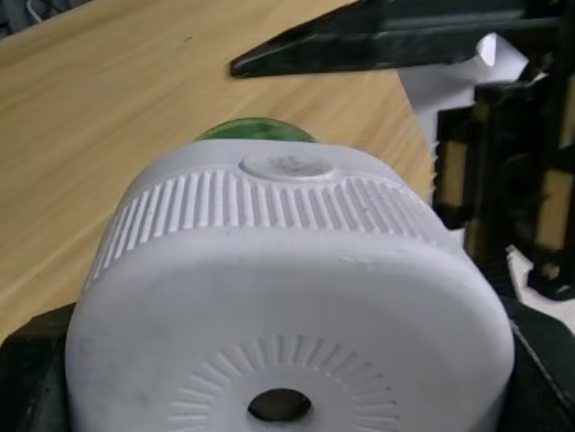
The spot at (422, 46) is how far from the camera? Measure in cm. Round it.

Approximately 14 centimetres.

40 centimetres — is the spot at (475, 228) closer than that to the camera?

Yes

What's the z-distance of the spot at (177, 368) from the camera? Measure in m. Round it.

Roughly 0.07 metres from the viewpoint.

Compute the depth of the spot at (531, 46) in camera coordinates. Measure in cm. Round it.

It's roughly 15 centimetres from the lens.

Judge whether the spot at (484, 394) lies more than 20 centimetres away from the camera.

No

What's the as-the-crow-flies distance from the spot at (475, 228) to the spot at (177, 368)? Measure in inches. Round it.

Just about 5 inches.

